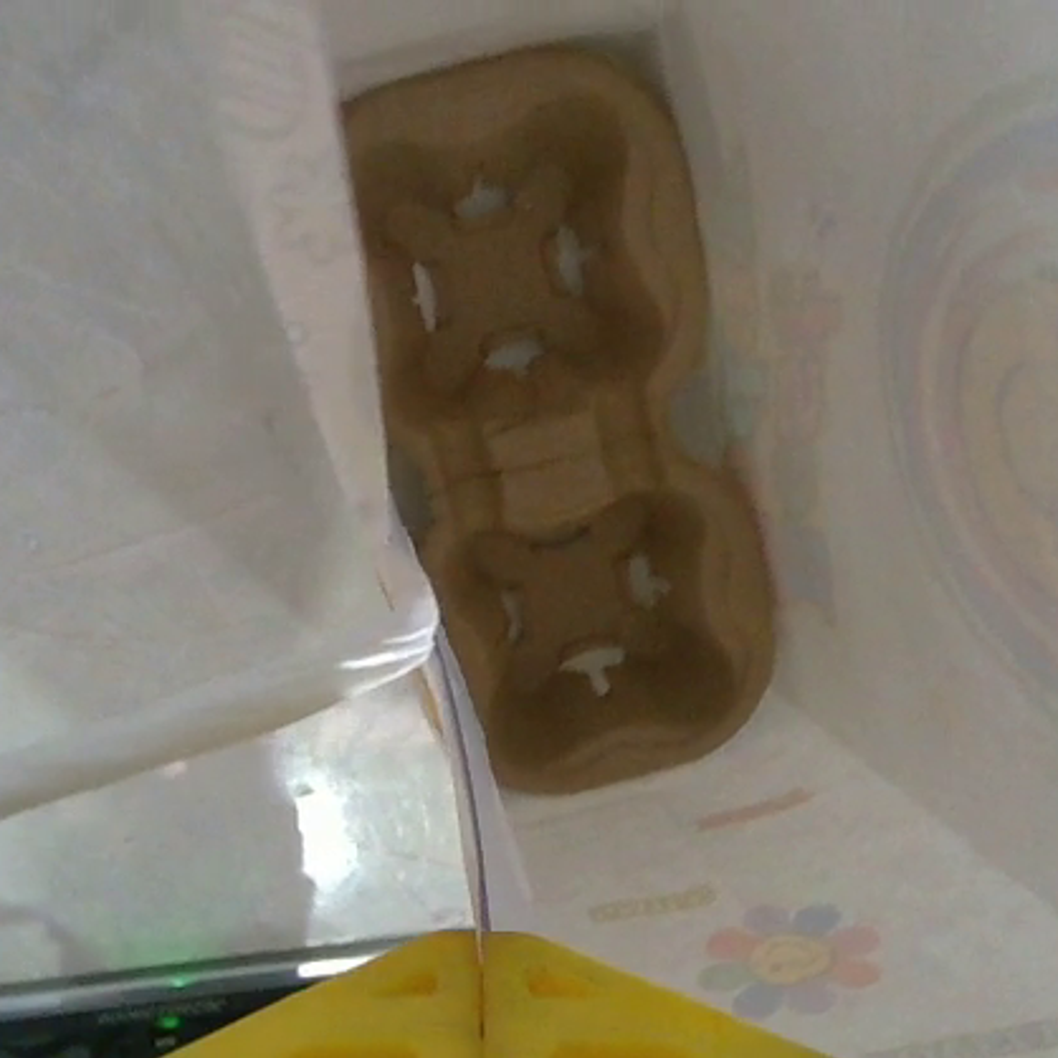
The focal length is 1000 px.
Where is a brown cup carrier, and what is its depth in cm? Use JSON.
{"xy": [553, 560], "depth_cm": 34.1}
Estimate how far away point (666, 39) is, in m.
0.311
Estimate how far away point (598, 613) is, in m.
0.351
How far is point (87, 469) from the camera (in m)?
0.327
